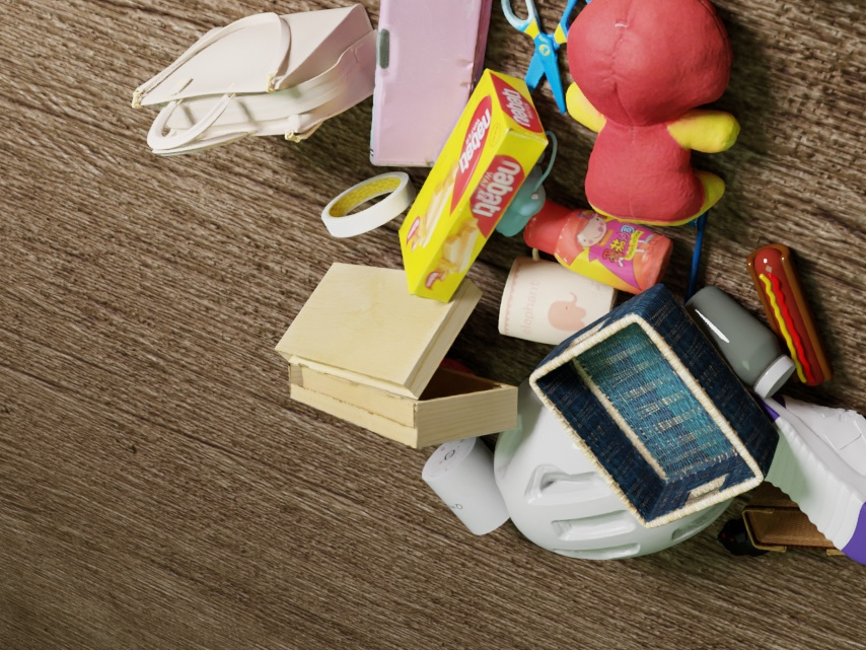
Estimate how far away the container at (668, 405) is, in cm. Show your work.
Opposite edges: (591, 323), (729, 499)
True span ≈ 20.2 cm
Span in pixels = √((729 - 591)² + (499 - 323)²) = 224 px
Focal length ≈ 930 px
Depth = focal length · true span / span in pixels = 930 · 20.2 / 224 = 83.9 cm
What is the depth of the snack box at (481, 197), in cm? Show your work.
Opposite edges: (524, 82), (410, 293)
True span ≈ 21.4 cm
Span in pixels = √((524 - 410)² + (293 - 82)²) = 240 px
Depth = focal length · true span / span in pixels = 930 · 21.4 / 240 = 82.9 cm
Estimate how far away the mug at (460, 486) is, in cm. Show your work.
Opposite edges: (439, 446), (507, 521)
True span ≈ 12.7 cm
Span in pixels = √((507 - 439)² + (521 - 446)²) = 101 px
Depth = focal length · true span / span in pixels = 930 · 12.7 / 101 = 116.9 cm
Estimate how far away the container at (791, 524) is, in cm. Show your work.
Opposite edges: (763, 483), (832, 555)
True span ≈ 10.5 cm
Span in pixels = √((832 - 763)² + (555 - 483)²) = 100 px
Depth = focal length · true span / span in pixels = 930 · 10.5 / 100 = 97.7 cm
